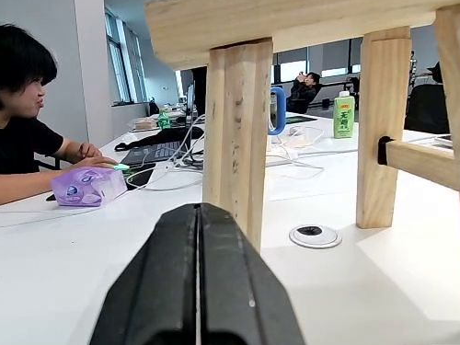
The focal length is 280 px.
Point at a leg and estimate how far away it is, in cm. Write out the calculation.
Location: (237, 95)
Opposite edges: (205, 142), (265, 145)
Apparent span = sqrt((265 - 205)^2 + (145 - 142)^2) = 60 px
Real span: about 3.9 cm
Depth = focal length * real span / apparent span = 280 * 3.9 / 60 = 18.2 cm
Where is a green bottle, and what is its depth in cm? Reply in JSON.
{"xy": [344, 110], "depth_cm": 86.1}
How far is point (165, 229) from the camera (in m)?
0.07
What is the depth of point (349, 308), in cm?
22.8
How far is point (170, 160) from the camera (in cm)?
92.3
